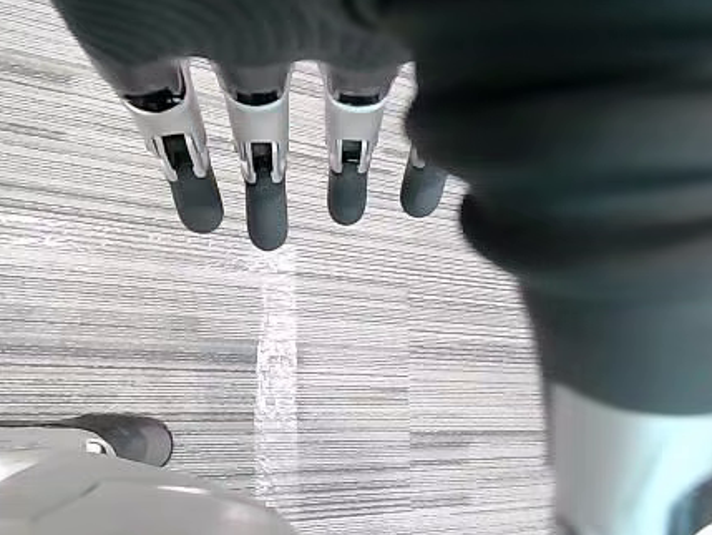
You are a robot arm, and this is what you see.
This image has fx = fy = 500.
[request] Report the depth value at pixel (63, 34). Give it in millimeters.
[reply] Roughly 544 millimeters from the viewpoint.
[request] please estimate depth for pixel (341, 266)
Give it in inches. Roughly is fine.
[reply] Close to 26 inches.
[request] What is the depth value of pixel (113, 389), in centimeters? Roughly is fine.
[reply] That's 50 centimeters.
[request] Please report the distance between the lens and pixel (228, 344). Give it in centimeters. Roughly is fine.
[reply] That's 57 centimeters.
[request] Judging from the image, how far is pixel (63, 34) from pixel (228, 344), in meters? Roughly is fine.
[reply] Close to 0.39 meters.
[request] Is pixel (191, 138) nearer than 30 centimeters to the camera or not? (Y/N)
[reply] Y
